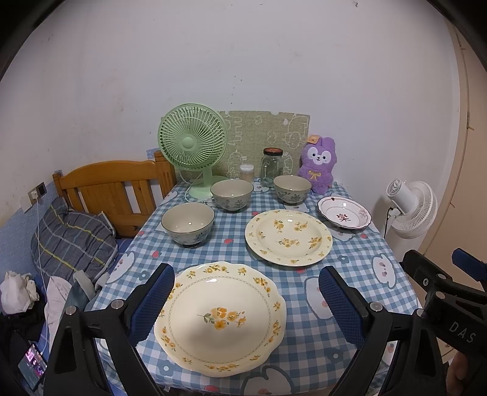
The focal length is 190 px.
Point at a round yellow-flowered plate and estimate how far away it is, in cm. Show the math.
Pixel: (288, 236)
Edges: (244, 233), (332, 243)
Span in pixels = sqrt((332 - 244)**2 + (243 - 233)**2) = 89 px
Actual span ~ 20.4 cm
Distance from the camera = focal length * actual span / span in pixels = 190 * 20.4 / 89 = 43.6 cm
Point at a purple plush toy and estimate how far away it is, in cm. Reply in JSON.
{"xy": [318, 166], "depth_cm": 62.5}
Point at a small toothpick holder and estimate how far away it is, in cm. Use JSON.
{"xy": [247, 172], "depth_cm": 68.6}
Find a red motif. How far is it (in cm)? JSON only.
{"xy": [344, 216], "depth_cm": 52.8}
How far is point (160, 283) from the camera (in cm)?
9.0
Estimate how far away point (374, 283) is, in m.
0.32
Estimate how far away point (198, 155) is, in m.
0.51
